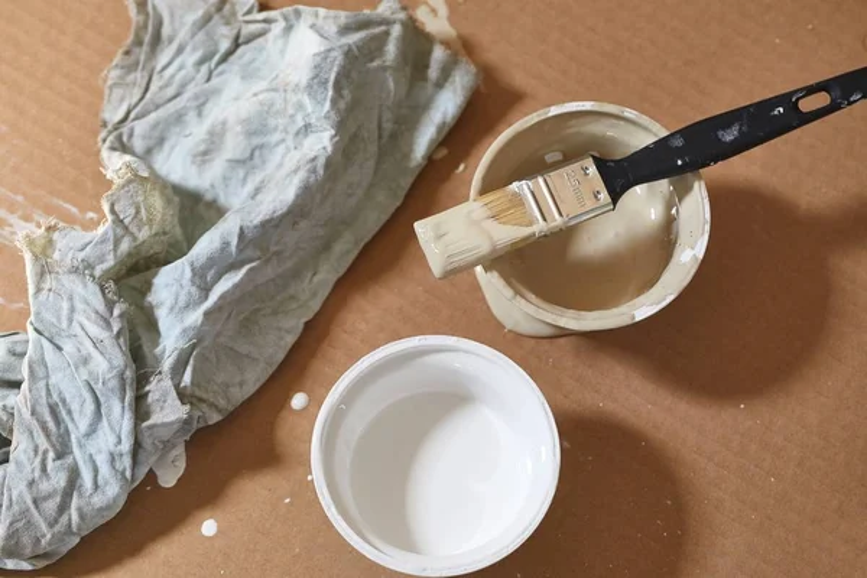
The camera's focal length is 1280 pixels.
Can the hand, opened 7 cm, get around the rim of paint can at column 632, row 307? True or false?
=> False.
I need the width of the metal ferrule of brush at column 565, row 195. Round it. Reply in plain English.
=> Maybe 3 cm.
What's the camera depth reading for the brush bristle at column 507, row 207? Round it. Reply in plain English.
=> Around 59 cm.
How far are the rim of paint can at column 632, row 307 and the metal ferrule of brush at column 565, row 195 from each other? Round it. Reply in plain English.
=> About 6 cm, straight-line.
Find the distance between the rim of paint can at column 632, row 307 and the camera. Round it. Reply in plain English.
=> The camera is 61 cm from the rim of paint can at column 632, row 307.
